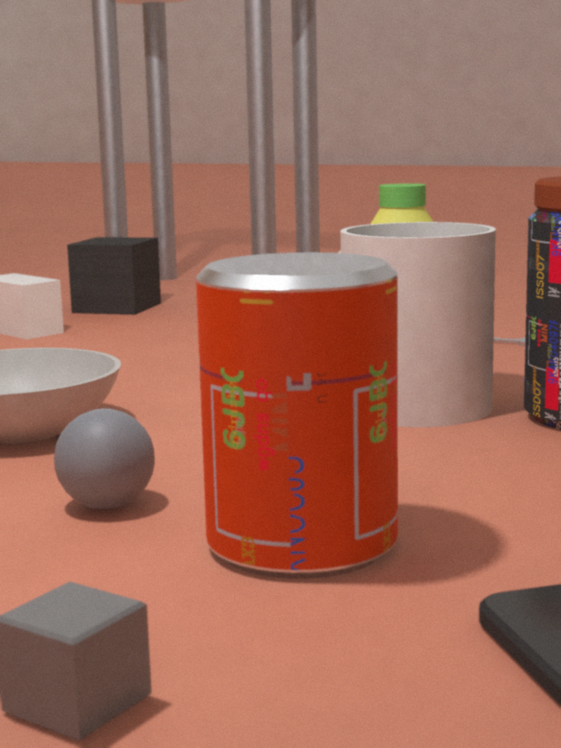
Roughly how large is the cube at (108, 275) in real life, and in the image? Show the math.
True span ≈ 8.0 cm
Edges: (69, 277), (159, 273)
Span in the image = √((159 − 69)² + (277 − 273)²) = 90 px
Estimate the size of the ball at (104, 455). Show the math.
True span ≈ 4.2 cm
Edges: (104, 408), (104, 508)
Span in the image = 508 − 408 = 100 px
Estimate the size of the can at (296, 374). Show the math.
True span ≈ 12.3 cm
Edges: (296, 253), (296, 578)
Span in the image = 578 − 253 = 325 px
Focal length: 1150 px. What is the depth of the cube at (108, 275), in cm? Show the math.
Depth = focal length × true span / span in the image = 1150 × 8.0 / 90 = 102.2 cm
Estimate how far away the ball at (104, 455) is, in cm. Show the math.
Depth = focal length × true span / span in the image = 1150 × 4.2 / 100 = 48.3 cm
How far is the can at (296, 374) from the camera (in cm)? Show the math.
Depth = focal length × true span / span in the image = 1150 × 12.3 / 325 = 43.5 cm
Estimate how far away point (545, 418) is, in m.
0.596
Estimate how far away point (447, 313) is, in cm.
59.6
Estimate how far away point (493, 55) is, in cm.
320.8
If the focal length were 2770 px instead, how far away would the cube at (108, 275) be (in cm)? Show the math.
Depth = focal length × true span / span in the image = 2770 × 8.0 / 90 = 246.2 cm
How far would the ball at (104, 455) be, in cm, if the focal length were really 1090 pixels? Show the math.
Depth = focal length × true span / span in the image = 1090 × 4.2 / 100 = 45.8 cm
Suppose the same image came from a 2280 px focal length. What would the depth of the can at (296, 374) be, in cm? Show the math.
Depth = focal length × true span / span in the image = 2280 × 12.3 / 325 = 86.3 cm
